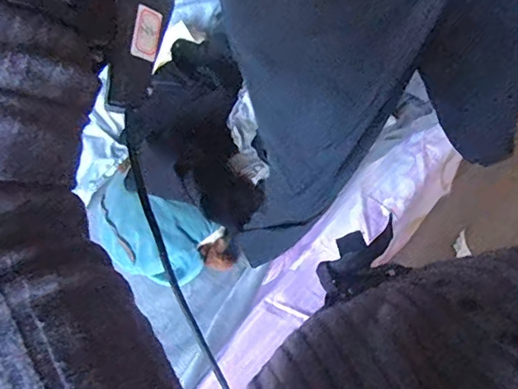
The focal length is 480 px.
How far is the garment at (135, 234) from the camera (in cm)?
100.4
